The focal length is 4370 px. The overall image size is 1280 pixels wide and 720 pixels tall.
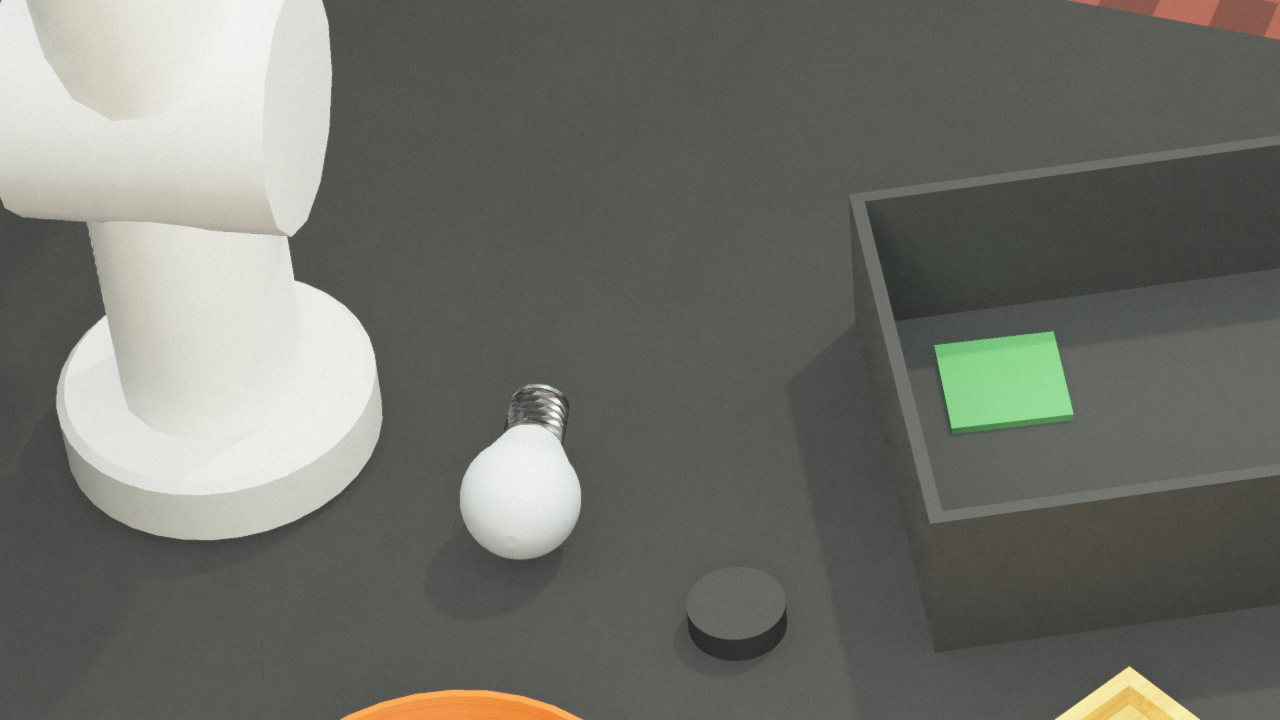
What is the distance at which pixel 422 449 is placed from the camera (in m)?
1.879

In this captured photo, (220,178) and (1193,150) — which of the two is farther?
(1193,150)

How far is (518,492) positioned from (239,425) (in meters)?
0.131

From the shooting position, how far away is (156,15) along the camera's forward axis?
5.483 feet

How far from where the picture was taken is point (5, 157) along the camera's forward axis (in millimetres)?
1733

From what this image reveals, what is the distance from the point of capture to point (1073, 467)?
1.840 m

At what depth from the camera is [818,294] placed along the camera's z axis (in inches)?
76.10

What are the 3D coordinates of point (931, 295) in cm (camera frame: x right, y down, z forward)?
(12.7, -2.8, 190.5)

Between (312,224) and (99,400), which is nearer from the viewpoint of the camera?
(99,400)

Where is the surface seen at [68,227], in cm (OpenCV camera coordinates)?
(-26.1, -6.1, 200.1)

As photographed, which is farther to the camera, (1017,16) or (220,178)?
(1017,16)

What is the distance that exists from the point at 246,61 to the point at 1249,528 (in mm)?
439

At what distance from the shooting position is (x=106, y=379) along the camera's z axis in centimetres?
187.4

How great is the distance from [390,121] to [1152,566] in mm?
472

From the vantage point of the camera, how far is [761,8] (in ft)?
6.827

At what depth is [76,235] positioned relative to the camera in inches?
78.60

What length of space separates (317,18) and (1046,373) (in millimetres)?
353

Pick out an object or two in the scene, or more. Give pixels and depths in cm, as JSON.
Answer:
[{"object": "bulb", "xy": [524, 480], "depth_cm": 179.4}]
